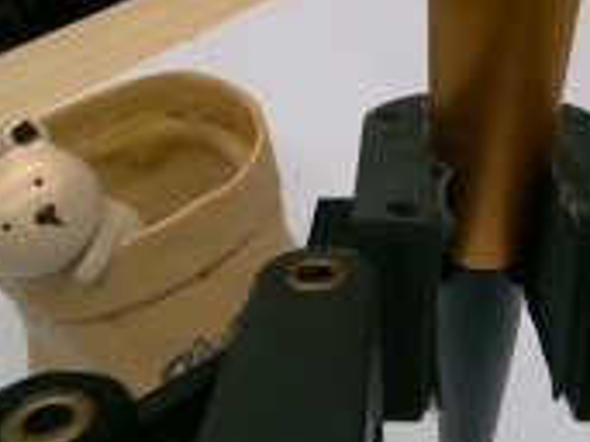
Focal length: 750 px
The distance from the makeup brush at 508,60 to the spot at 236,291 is 14 centimetres.
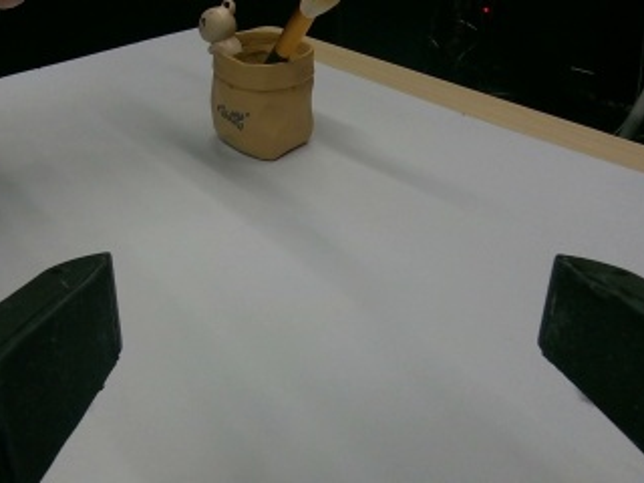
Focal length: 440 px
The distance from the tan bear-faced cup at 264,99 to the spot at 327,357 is 19 centimetres.
